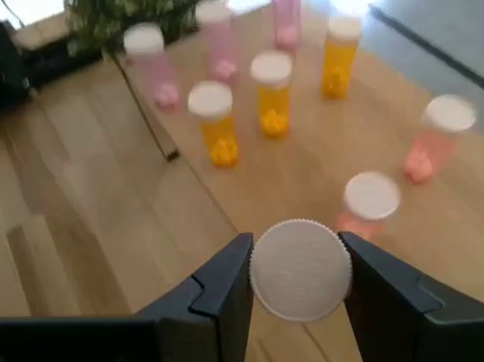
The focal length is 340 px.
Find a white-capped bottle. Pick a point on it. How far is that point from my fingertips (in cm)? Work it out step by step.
Where the fingertips would meet: at (302, 245), depth ≈ 10.9 cm
White-capped bottle: at (301, 268), depth ≈ 8.5 cm
Ahead = object depth − fingertip depth = 8.5 − 10.9 = -2.4 cm
Right of the fingertips ≈ -0.3 cm
Down from the fingertips ≈ 0.2 cm
Distance = √(ahead² + right² + down²) = √((-2.4)² + (-0.3)² + 0.2²) = 2.4 cm
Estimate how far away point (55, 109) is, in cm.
49.3
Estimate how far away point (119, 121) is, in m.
0.479
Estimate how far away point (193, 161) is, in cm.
25.9
